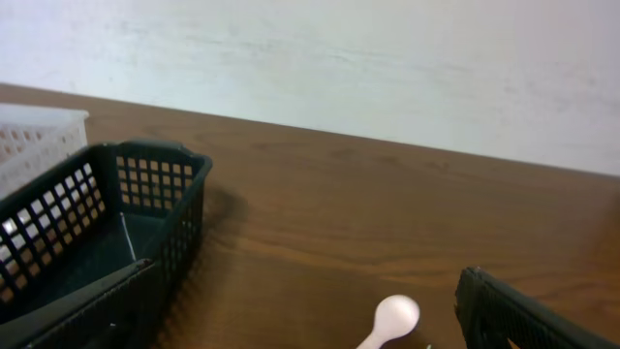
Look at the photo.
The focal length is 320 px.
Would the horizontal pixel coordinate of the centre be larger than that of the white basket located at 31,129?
Yes
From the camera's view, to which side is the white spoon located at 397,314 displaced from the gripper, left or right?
Right
